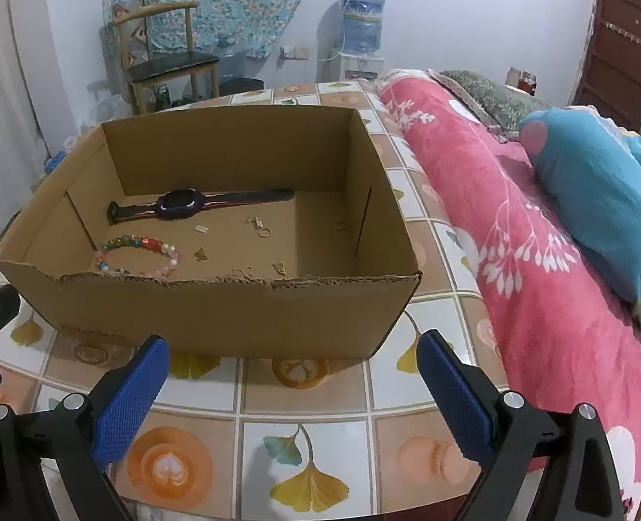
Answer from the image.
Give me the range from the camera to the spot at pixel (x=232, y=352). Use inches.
8.7
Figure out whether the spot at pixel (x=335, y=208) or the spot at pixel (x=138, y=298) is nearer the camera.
spot at pixel (x=138, y=298)
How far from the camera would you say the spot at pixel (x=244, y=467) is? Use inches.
6.9
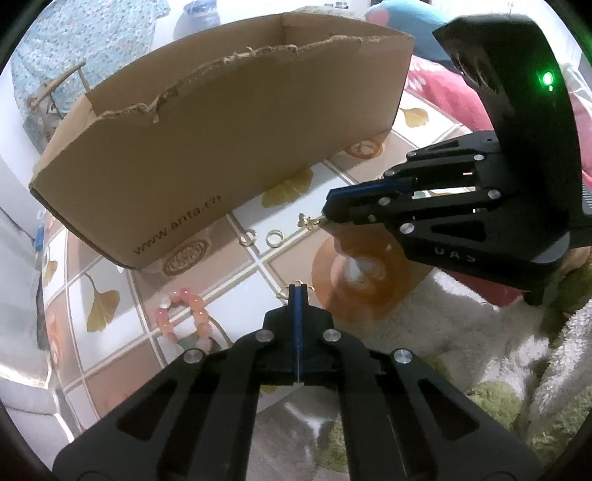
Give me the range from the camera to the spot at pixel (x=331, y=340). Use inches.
3.0
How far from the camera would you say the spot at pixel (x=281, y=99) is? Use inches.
4.7
